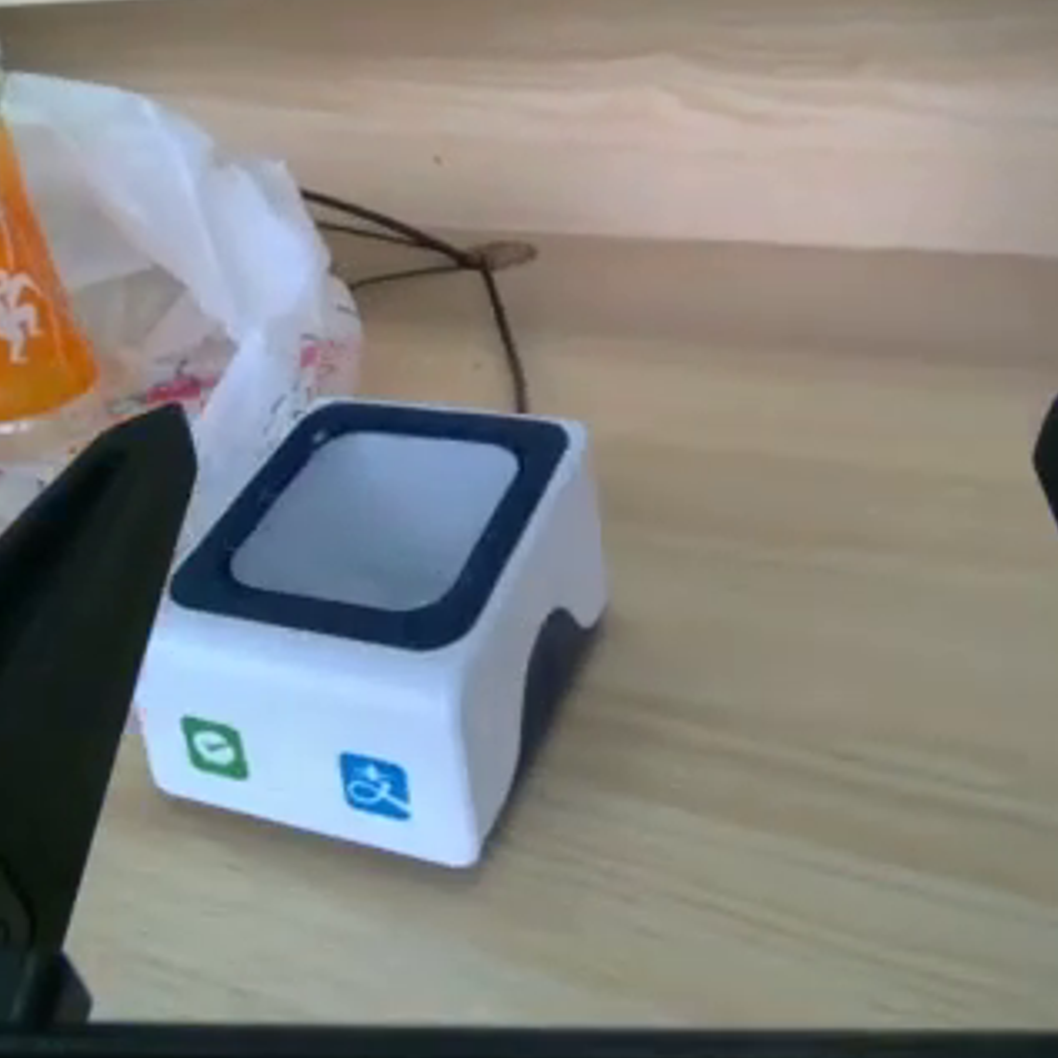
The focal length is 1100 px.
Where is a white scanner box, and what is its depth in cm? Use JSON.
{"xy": [388, 592], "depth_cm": 26.7}
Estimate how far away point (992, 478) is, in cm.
38.8
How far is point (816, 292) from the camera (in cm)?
53.6
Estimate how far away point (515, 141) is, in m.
0.632
